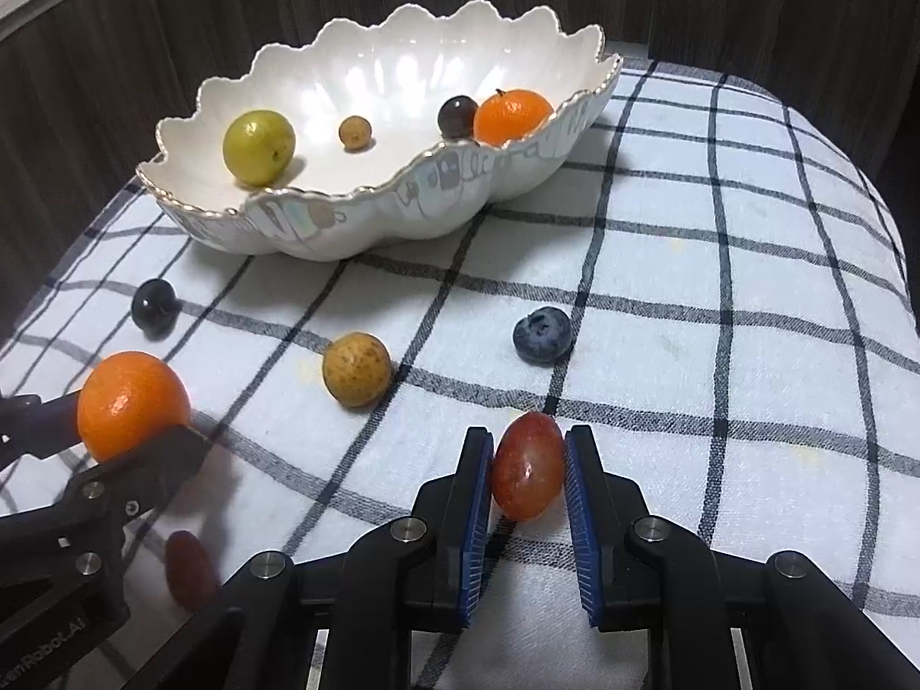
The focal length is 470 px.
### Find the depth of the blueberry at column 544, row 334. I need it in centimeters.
16.9 cm.

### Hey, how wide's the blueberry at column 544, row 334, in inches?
0.9 in.

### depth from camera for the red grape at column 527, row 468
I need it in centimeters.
11.2 cm.

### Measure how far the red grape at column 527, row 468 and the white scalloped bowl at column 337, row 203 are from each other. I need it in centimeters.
10.9 cm.

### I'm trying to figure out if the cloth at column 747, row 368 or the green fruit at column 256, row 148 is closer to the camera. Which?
The cloth.

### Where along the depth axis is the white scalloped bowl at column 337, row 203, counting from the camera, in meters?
0.152 m.

